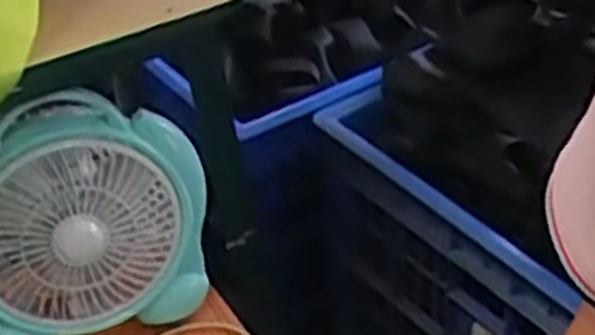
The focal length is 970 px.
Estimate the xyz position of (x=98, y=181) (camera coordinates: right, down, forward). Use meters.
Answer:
(-0.176, 0.012, 0.866)

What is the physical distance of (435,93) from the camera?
3.640 ft

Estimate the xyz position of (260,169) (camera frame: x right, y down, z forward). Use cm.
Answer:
(-4.2, 0.2, 111.2)

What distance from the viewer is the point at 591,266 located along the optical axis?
15.48 inches

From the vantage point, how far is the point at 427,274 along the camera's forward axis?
1.07 metres

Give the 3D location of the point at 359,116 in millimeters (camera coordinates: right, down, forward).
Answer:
(72, -60, 1126)

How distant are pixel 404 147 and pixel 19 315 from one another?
0.45 m

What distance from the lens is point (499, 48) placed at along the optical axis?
1.10 m

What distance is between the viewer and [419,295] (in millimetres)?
1098

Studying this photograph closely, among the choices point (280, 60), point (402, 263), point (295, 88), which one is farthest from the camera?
point (280, 60)

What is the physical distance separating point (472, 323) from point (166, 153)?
0.38m

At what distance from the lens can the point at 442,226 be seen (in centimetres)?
100.0

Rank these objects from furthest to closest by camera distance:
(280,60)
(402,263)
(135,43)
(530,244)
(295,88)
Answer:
1. (280,60)
2. (295,88)
3. (402,263)
4. (530,244)
5. (135,43)

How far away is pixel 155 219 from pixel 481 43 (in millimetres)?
454

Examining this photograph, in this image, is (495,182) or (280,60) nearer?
(495,182)

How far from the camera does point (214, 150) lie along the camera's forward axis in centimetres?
109.1

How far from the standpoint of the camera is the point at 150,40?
815 millimetres

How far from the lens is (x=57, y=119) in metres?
0.85

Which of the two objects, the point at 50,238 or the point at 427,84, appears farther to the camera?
the point at 427,84

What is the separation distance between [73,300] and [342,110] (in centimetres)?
39.3

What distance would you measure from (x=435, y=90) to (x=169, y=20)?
41.7cm

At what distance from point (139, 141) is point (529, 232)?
0.39m

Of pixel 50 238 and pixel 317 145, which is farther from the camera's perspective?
pixel 317 145
